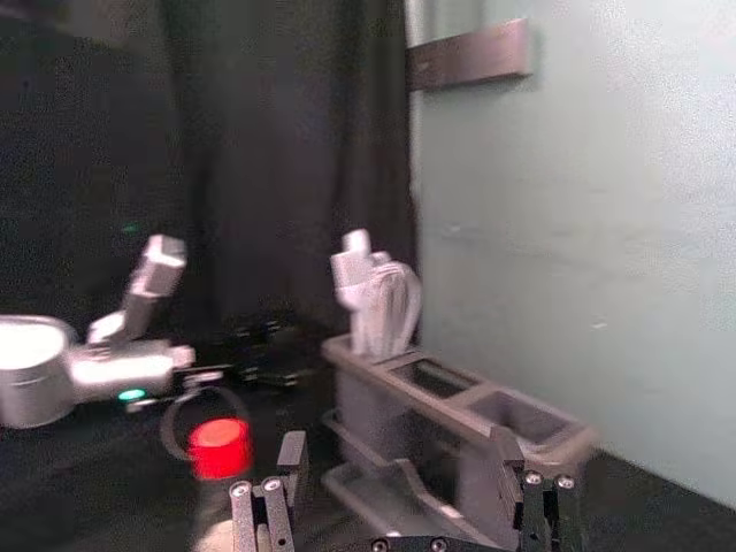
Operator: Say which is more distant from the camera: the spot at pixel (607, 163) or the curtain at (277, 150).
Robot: the curtain at (277, 150)
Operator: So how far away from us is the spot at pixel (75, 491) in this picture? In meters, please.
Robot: 0.441 m
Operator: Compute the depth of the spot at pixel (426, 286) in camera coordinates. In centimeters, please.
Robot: 110.2 cm
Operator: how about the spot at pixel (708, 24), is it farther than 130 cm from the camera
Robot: nope
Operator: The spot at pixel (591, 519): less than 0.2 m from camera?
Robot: nope
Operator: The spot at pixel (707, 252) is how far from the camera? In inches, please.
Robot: 26.2 in
